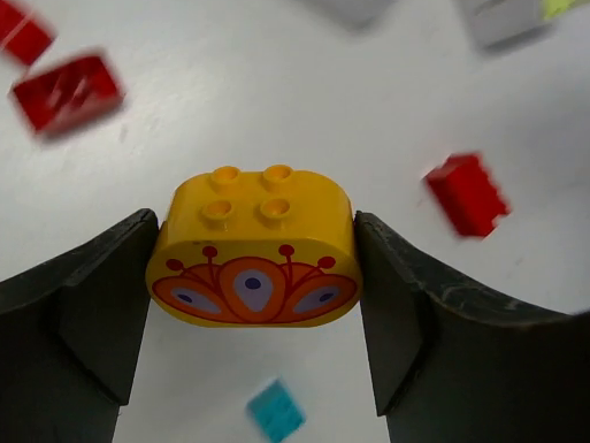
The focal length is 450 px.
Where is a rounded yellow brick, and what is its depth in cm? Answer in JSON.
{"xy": [254, 230], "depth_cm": 11.9}
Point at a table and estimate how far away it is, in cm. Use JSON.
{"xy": [199, 63], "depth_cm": 34.0}
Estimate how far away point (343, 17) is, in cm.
37.2
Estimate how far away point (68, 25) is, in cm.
31.3
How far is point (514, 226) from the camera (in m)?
0.422
